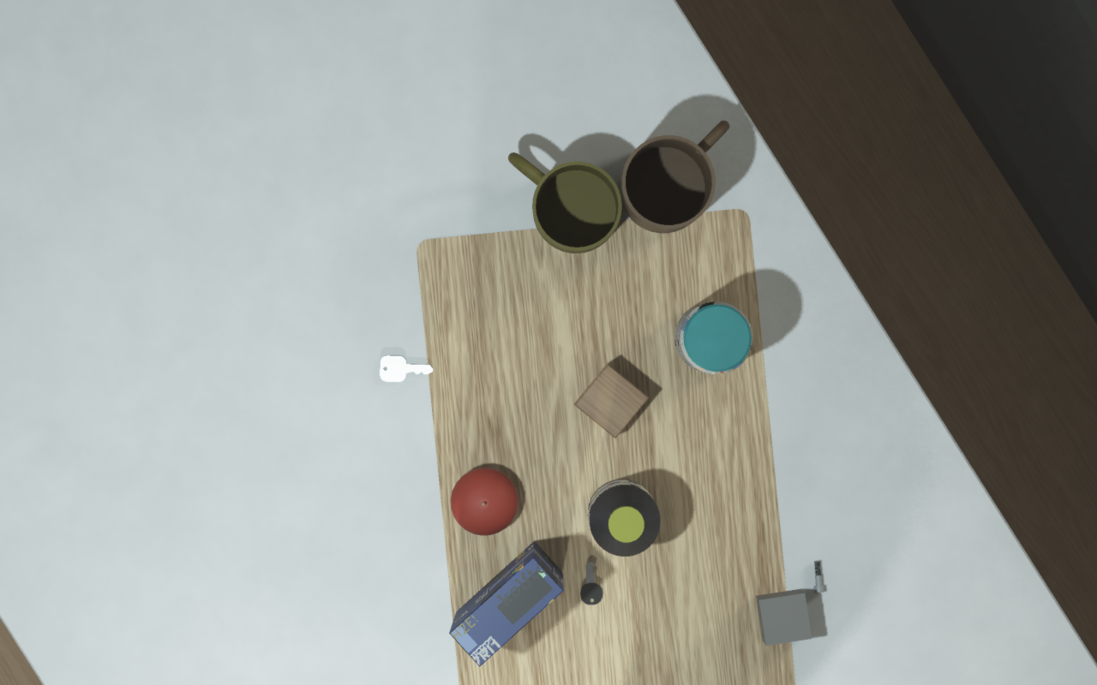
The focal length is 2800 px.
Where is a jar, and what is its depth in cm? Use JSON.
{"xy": [713, 337], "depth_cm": 236.5}
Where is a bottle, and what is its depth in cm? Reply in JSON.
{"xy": [623, 518], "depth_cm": 235.1}
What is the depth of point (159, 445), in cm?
249.9
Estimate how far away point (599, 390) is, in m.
2.452
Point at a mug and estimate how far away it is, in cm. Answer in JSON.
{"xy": [669, 181], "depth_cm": 249.4}
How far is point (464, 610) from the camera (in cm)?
242.9
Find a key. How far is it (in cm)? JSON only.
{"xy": [590, 587], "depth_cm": 249.6}
